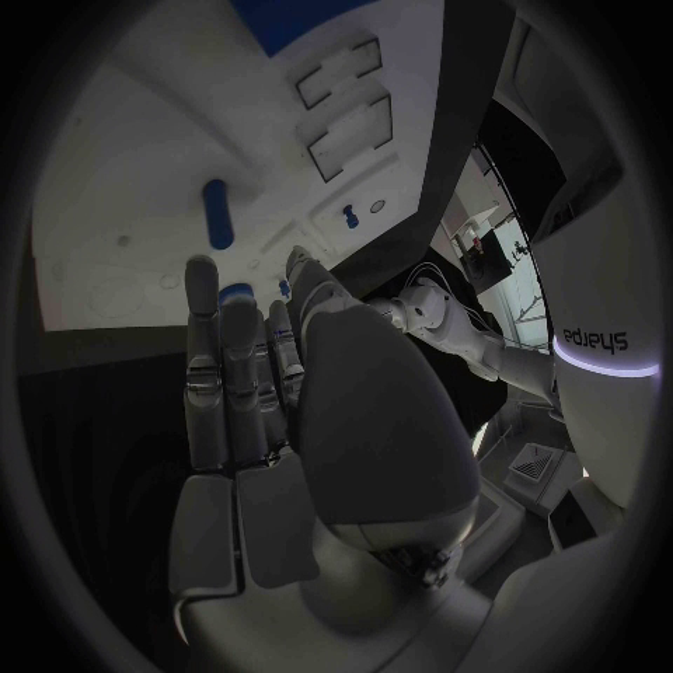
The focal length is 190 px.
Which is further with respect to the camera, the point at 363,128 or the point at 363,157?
the point at 363,157

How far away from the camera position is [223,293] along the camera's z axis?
0.746ft

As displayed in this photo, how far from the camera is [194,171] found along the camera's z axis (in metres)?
0.081

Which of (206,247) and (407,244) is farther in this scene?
(407,244)

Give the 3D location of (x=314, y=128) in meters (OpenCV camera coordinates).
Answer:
(-0.011, -0.109, 0.095)

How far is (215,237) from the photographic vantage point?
0.093 meters

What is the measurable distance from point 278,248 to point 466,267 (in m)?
1.815

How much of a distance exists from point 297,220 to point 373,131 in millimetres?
110

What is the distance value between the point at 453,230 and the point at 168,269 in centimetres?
178.4

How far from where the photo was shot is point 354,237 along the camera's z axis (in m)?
0.283

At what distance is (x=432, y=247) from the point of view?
1.350 meters

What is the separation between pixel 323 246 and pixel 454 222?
1583mm

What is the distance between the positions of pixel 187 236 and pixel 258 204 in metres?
0.065

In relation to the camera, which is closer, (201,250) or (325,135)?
(325,135)

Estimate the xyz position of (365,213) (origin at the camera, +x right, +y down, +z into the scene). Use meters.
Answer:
(0.046, -0.132, 0.234)

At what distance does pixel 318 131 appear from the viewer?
97 millimetres

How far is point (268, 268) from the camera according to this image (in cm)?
24.3

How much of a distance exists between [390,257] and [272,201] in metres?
0.383

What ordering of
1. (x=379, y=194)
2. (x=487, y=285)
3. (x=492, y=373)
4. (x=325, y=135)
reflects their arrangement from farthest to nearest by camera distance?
1. (x=487, y=285)
2. (x=492, y=373)
3. (x=379, y=194)
4. (x=325, y=135)

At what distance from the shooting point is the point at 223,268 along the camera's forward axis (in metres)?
0.191

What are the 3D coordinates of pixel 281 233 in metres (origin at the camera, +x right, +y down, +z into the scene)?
(-0.057, -0.092, 0.196)

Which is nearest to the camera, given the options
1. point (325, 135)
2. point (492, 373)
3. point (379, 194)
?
point (325, 135)

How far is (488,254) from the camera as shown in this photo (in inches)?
47.98
